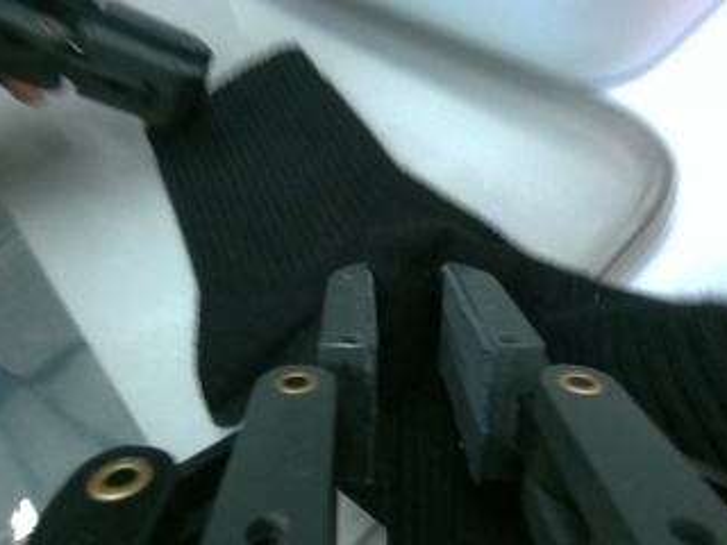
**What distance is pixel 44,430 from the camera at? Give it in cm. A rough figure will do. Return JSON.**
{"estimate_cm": 15}

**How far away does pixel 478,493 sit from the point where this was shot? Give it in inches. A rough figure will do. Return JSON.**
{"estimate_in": 3}

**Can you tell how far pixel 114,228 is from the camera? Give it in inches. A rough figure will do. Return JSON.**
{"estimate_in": 7}

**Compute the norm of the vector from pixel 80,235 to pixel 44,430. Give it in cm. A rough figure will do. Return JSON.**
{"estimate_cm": 7}

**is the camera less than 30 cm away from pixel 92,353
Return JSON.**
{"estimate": true}

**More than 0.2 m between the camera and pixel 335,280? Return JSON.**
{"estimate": false}

